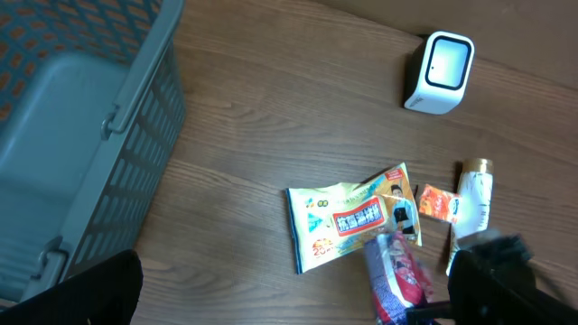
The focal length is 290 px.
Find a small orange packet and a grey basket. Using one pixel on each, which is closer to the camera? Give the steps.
Small orange packet: pixel (440, 202), depth ≈ 51.3 cm
Grey basket: pixel (93, 99), depth ≈ 46.2 cm
Comparison: 46.2 < 51.3
Closer: grey basket
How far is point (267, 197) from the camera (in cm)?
49.8
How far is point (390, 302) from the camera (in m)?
0.32
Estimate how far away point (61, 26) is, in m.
0.40
